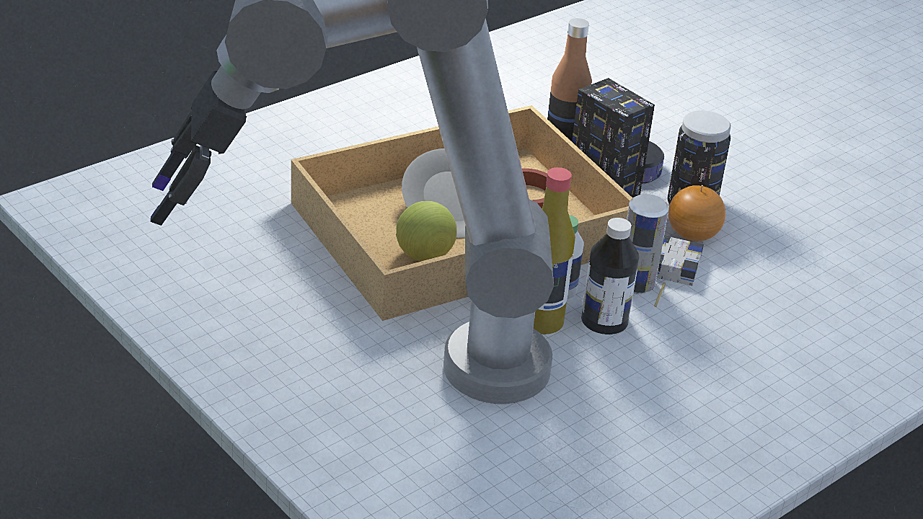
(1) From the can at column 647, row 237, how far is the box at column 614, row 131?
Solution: around 0.22 metres
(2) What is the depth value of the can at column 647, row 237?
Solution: around 2.01 metres
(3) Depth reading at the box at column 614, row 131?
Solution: around 2.17 metres
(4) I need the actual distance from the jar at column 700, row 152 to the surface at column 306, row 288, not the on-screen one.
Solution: around 0.60 metres
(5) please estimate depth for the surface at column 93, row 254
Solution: around 2.06 metres
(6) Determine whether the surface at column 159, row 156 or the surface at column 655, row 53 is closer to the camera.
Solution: the surface at column 159, row 156
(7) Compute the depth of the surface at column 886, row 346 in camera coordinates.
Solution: around 2.01 metres
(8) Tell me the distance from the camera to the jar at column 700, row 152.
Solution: around 2.16 metres
